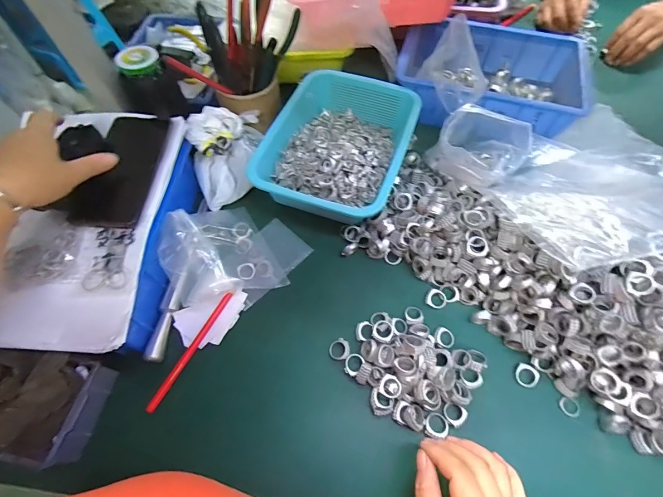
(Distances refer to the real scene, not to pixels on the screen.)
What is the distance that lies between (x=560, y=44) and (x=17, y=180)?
805 mm

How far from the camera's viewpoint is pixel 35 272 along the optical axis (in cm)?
33.4

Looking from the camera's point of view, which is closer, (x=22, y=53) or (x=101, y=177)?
(x=101, y=177)

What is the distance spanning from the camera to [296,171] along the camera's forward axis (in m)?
0.45

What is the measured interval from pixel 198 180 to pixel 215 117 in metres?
0.09

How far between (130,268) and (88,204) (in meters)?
0.09

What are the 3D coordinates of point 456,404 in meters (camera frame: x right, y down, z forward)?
(0.137, 0.171, 0.361)

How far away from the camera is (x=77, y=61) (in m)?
0.37

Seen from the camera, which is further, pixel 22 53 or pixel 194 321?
pixel 22 53

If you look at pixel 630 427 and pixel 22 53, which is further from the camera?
pixel 22 53

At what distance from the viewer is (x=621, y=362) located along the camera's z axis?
352 mm

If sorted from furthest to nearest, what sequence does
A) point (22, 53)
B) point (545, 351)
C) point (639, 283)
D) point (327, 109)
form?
point (22, 53) > point (327, 109) > point (545, 351) > point (639, 283)

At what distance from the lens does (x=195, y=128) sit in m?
0.45

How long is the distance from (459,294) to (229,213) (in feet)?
1.14

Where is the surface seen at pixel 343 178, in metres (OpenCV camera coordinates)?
(0.016, -0.092, 0.433)

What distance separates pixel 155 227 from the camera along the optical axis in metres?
0.39

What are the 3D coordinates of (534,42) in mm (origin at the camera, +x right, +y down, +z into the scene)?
(367, -374, 597)

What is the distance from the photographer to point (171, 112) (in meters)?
0.44

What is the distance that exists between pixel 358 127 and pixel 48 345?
48.5 centimetres

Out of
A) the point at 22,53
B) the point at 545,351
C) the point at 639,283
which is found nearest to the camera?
the point at 639,283

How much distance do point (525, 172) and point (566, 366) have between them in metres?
0.29

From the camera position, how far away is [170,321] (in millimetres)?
403

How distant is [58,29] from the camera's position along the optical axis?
1.130 feet
